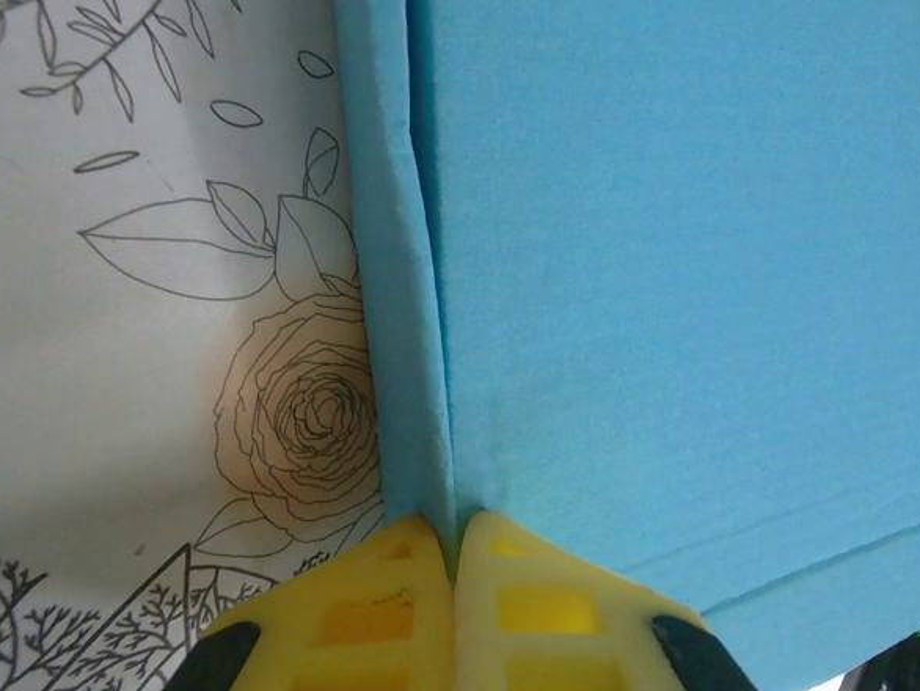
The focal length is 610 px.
After going 10 centimetres forward, am I still short of the blue sheet at (674, 160)? -> no
From the hand camera, give the blue sheet at (674, 160)'s vertical offset from the gripper centerline. I need it in cm. -> 4.9 centimetres up
Quick one: lateral offset from the jaws to the blue sheet at (674, 160), in cm? -> 4.3 centimetres right
